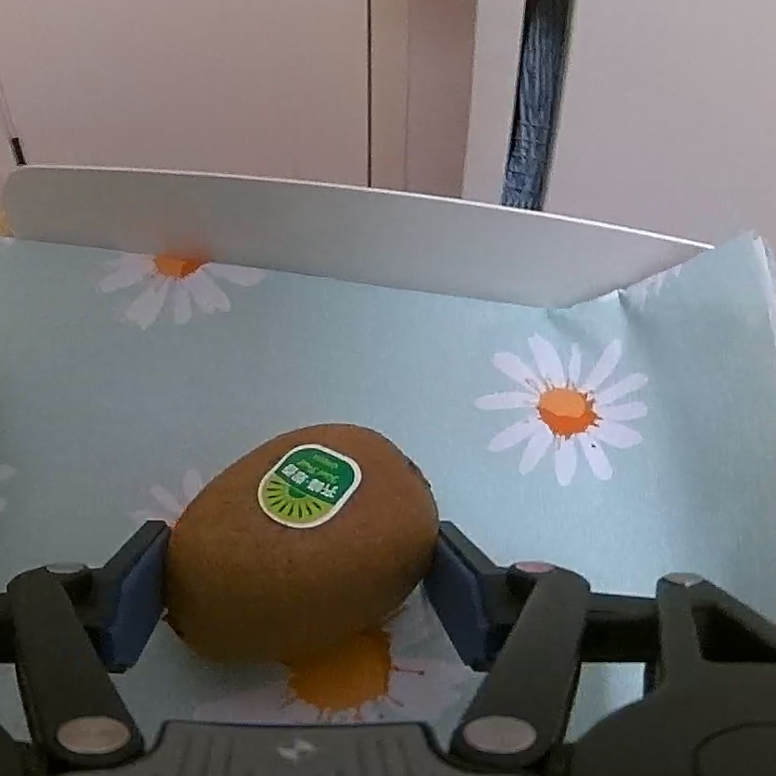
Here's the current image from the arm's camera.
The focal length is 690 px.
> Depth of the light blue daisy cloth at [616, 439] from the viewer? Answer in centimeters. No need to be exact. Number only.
19
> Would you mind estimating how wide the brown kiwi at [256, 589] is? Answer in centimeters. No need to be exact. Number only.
6
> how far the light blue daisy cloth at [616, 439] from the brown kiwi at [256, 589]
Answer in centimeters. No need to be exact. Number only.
12
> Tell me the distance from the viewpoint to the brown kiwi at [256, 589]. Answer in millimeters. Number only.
118
